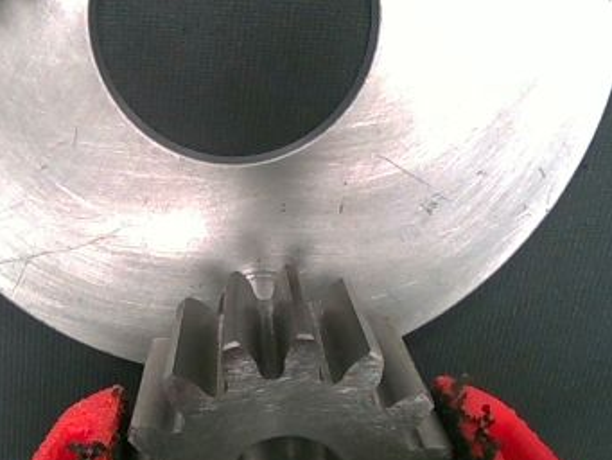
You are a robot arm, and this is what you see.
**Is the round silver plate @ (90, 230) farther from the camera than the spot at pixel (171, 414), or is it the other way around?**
round silver plate @ (90, 230)

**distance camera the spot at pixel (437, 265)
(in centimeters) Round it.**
14

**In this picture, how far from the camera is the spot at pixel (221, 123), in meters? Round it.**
0.13

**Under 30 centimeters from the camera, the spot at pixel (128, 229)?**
Yes.

